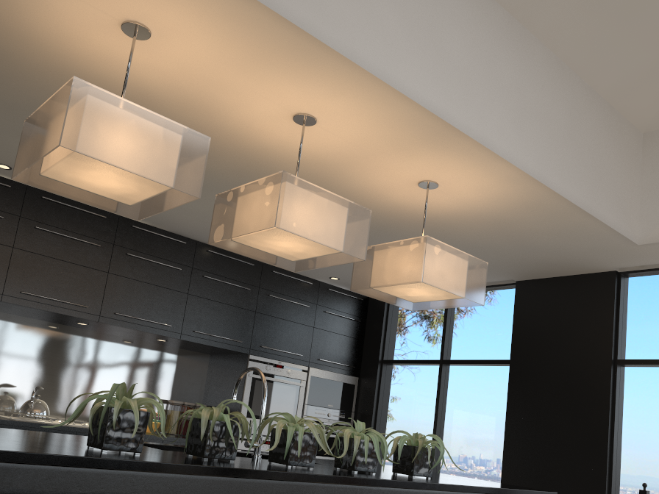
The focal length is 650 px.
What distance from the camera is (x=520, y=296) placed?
5.60 m

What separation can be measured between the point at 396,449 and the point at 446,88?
5.80 feet

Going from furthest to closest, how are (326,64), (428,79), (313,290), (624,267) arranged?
(313,290) > (624,267) > (428,79) > (326,64)

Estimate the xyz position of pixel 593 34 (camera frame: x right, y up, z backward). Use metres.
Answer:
(1.50, 1.19, -3.82)

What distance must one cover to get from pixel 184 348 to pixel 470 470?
9.47 ft

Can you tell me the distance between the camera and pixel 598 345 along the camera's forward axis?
4.95 m

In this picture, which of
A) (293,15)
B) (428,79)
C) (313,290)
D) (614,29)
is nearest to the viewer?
(293,15)

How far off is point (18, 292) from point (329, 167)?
2.52 m

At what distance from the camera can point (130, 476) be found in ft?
6.18

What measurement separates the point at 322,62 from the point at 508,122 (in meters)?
1.21

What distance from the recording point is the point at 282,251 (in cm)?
323

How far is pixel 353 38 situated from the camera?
2.80 metres

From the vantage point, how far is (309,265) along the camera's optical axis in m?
3.40

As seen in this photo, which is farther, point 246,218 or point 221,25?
point 246,218

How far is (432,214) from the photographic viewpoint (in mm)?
4367

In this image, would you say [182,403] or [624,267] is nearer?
[624,267]

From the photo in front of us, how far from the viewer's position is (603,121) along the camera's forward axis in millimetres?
4264

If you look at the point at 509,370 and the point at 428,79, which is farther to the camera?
the point at 509,370

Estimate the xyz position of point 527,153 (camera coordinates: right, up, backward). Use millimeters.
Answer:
(1080, 507, -3609)

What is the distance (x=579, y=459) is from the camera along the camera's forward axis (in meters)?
4.78

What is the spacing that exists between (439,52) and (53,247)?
3235 millimetres

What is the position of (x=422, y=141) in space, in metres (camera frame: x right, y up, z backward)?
(0.47, 0.53, -3.38)

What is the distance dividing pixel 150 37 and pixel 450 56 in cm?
140
